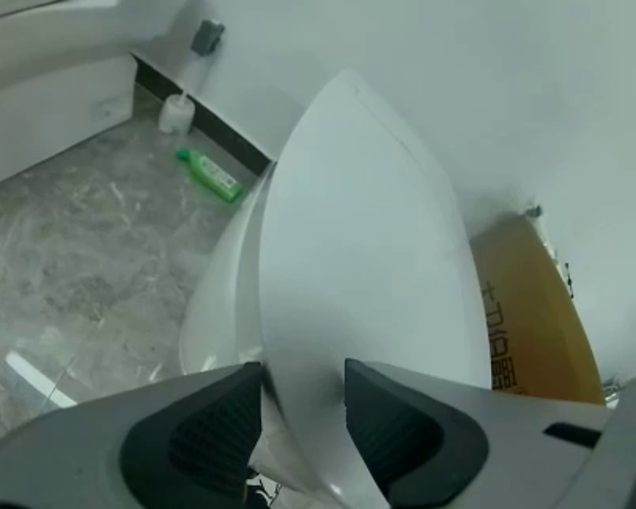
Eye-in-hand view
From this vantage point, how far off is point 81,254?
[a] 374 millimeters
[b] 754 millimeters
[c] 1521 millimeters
[a] 374 millimeters
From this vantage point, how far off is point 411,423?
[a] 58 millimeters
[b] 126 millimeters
[a] 58 millimeters
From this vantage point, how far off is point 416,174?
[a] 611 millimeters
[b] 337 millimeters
[b] 337 millimeters
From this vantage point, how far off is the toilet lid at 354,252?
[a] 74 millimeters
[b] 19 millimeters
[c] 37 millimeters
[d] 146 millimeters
[d] 146 millimeters
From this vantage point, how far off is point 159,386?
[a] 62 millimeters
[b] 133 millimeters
[a] 62 millimeters
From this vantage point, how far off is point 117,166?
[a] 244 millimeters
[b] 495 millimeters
[b] 495 millimeters
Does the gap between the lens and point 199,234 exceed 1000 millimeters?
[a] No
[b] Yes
[a] No
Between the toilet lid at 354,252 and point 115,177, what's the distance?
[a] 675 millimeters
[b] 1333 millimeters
[a] 675 millimeters
